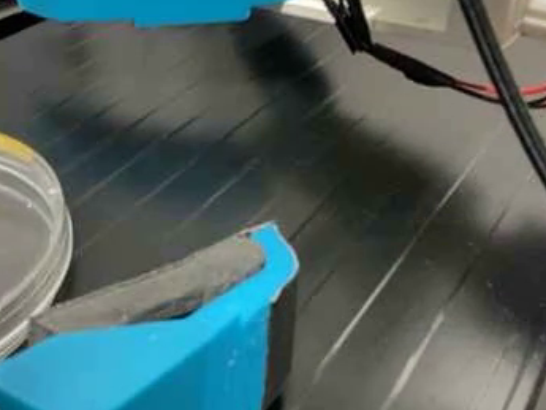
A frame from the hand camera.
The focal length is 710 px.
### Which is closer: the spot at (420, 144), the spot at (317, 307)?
spot at (317, 307)

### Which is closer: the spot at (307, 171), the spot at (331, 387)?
spot at (331, 387)

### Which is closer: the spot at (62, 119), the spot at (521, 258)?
spot at (521, 258)

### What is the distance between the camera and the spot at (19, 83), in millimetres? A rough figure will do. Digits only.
300

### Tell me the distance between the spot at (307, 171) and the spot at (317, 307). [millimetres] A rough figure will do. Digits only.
68

